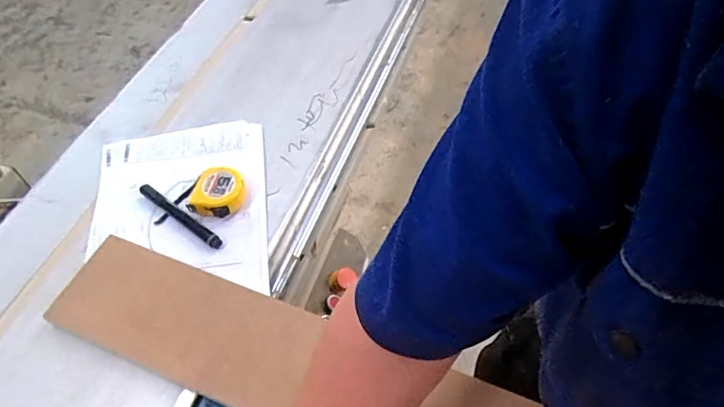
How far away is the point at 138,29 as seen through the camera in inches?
93.36

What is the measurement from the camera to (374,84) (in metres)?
0.814

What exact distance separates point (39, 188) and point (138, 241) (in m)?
0.194

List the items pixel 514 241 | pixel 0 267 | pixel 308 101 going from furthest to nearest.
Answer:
pixel 308 101 > pixel 0 267 > pixel 514 241

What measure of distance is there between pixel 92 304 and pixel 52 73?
2382 mm

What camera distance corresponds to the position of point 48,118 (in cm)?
218.4

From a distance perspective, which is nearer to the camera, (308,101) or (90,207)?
(90,207)

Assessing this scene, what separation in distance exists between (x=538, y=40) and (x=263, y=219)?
477mm

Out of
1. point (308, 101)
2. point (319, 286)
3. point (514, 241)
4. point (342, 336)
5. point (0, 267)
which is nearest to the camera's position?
point (514, 241)

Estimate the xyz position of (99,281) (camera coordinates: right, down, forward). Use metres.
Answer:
(-0.306, 0.091, 0.560)

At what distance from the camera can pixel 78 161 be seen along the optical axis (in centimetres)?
72.3

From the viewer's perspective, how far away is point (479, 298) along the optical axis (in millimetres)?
274

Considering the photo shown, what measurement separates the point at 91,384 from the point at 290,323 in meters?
0.225

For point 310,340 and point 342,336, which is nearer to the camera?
point 342,336

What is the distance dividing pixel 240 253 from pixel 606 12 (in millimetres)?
498

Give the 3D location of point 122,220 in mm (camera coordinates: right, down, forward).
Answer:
(-317, 23, 639)

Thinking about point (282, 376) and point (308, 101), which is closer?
point (282, 376)

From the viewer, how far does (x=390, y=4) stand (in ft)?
3.242

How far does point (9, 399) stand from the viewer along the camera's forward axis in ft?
1.685

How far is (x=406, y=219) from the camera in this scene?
0.294 metres

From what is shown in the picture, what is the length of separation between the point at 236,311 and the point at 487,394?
0.896ft

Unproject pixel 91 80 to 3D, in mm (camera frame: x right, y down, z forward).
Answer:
(-1359, -620, 2433)

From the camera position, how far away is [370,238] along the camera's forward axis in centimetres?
174.6
